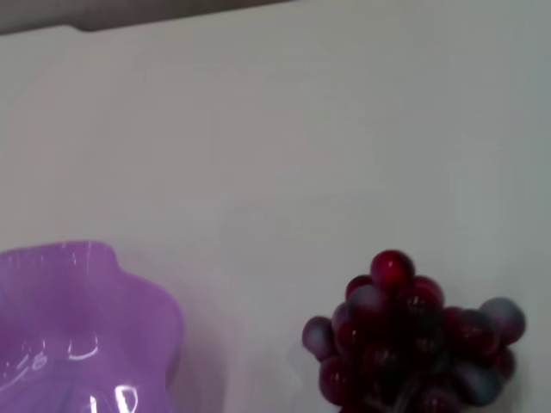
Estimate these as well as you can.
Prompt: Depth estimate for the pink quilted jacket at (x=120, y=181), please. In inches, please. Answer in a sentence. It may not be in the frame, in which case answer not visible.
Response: not visible

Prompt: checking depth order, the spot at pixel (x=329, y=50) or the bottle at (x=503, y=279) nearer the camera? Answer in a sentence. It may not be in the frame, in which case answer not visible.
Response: not visible

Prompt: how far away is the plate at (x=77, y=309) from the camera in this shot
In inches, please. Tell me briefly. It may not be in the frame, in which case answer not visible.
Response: 12.3 in or so.

